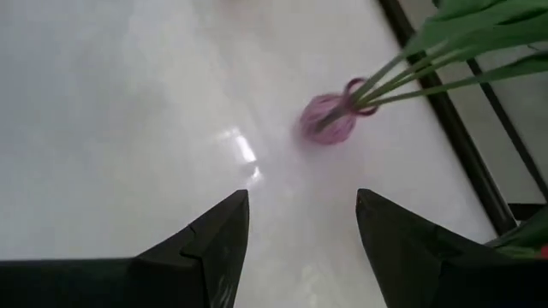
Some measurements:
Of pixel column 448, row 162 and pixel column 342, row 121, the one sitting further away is pixel column 448, row 162.
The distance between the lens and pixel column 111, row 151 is 293 millimeters.
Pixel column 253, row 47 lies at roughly 356 millimeters from the camera.
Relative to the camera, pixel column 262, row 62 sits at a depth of 356 millimeters.
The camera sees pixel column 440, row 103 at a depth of 408 millimeters.
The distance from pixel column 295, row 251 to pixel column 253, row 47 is 262 millimeters.
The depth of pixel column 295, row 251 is 326 millimeters.
